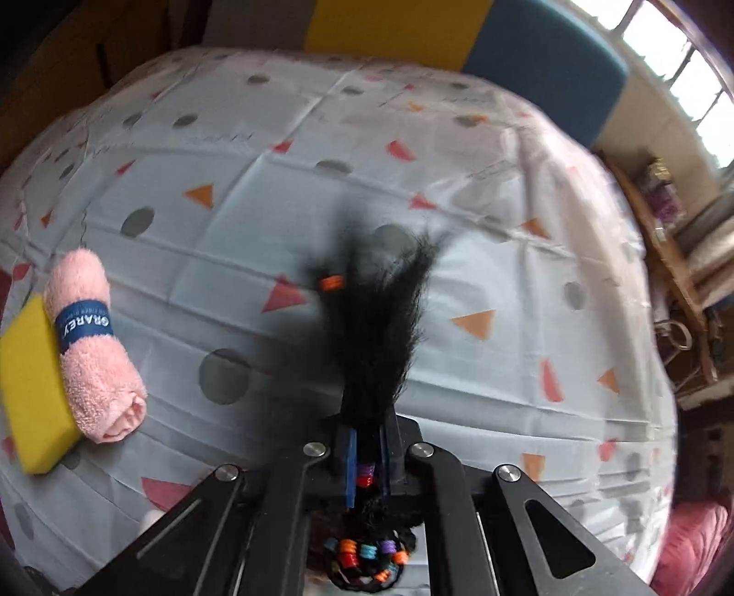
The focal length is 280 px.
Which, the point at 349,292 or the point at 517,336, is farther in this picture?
the point at 517,336

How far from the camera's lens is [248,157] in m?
0.203

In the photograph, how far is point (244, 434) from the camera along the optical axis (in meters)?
0.130

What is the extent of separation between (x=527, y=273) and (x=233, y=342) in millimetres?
228

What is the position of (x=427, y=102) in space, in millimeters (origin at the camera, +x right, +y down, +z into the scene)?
(88, -305, 302)

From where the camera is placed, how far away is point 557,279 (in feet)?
0.702

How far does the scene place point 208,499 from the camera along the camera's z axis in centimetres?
5.3

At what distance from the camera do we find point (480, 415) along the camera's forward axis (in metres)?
0.160

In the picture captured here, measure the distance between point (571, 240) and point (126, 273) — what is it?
0.388 metres

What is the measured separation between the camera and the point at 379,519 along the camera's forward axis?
0.307 ft

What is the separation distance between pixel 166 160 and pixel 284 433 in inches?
10.27

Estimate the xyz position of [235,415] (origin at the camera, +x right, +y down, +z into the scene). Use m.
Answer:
(-0.068, 0.050, 0.132)

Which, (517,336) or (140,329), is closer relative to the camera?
(140,329)

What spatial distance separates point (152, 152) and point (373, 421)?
1.036 feet

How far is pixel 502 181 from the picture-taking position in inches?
9.52

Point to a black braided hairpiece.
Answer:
[376,321]

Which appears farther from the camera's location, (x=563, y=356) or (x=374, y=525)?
(x=563, y=356)

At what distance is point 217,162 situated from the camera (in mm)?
194
